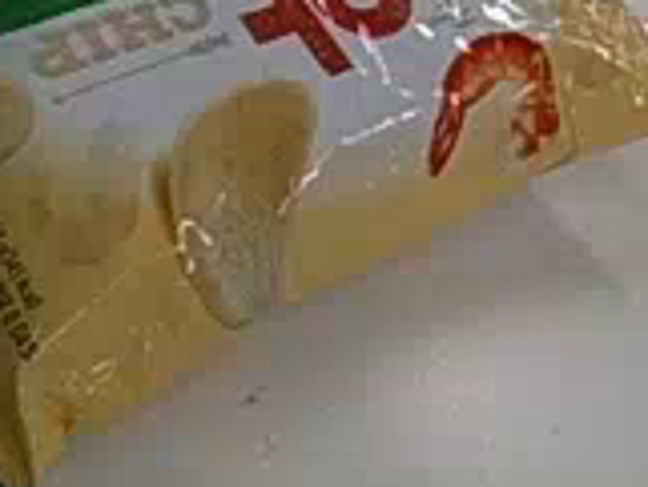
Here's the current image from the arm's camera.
the spot at (x=432, y=251) camera range	27.0 cm
the spot at (x=432, y=251) → the spot at (x=589, y=299) length	5.2 cm
direct distance the spot at (x=605, y=476)–the spot at (x=577, y=211)	10.8 cm
the spot at (x=577, y=211) vs the spot at (x=58, y=476) farther	the spot at (x=577, y=211)
measured distance the spot at (x=464, y=291) to the spot at (x=58, y=476)	12.8 cm
